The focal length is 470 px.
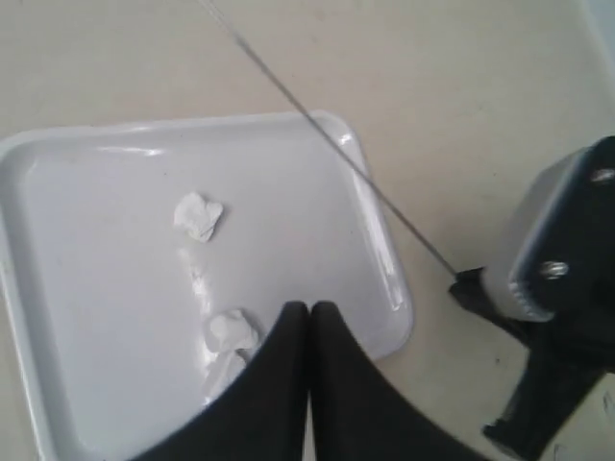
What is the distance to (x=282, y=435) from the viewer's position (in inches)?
2.49

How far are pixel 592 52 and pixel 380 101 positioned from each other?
0.439 metres

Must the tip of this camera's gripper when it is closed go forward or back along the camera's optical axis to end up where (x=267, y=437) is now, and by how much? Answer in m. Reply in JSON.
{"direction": "back", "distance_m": 0.057}

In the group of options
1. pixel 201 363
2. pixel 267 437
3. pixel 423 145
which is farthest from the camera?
pixel 423 145

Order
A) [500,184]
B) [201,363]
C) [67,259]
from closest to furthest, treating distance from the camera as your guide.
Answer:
1. [67,259]
2. [201,363]
3. [500,184]

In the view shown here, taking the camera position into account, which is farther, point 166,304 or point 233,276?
point 233,276

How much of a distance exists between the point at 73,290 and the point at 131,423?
7.9cm

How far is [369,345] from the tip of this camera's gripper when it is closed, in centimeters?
24.3

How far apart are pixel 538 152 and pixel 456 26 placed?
0.168 m

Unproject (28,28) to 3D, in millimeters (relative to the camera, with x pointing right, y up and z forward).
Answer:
(-169, 110, 291)

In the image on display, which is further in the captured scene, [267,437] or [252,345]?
[252,345]

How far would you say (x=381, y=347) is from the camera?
352mm

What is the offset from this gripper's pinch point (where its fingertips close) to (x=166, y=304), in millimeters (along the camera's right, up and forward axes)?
(-85, -26, 165)

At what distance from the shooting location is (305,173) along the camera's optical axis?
365 mm

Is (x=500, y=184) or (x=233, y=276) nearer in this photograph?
(x=233, y=276)

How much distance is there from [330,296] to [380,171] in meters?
0.124

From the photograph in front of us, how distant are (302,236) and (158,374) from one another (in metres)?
0.133

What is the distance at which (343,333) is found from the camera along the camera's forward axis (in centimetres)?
9.8

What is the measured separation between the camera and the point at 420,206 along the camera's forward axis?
0.420 m

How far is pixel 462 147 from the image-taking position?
0.474 m

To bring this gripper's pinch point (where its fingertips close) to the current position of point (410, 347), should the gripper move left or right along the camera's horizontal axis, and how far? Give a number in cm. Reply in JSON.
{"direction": "right", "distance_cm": 8.0}

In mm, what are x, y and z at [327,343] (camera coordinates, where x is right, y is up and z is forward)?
(4, -26, 93)

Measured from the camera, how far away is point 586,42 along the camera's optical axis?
0.680m

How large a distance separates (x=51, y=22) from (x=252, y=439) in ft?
1.044

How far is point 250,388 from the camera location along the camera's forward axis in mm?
77

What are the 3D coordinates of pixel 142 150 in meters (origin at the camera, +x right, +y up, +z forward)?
(-0.104, 0.037, 0.304)

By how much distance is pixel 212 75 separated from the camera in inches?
13.78
